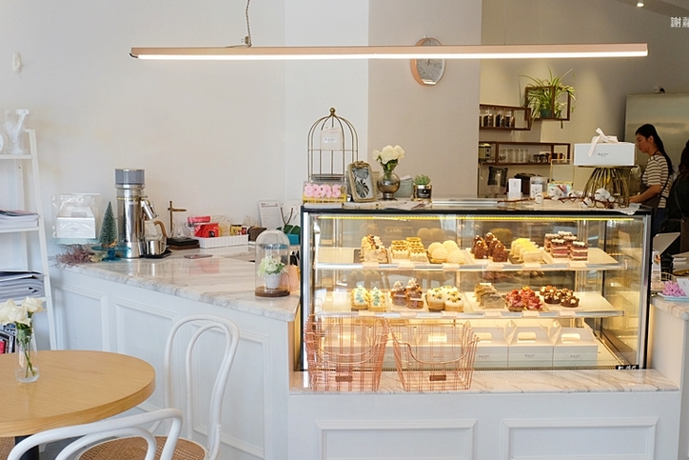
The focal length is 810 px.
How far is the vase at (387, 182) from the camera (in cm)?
398.3
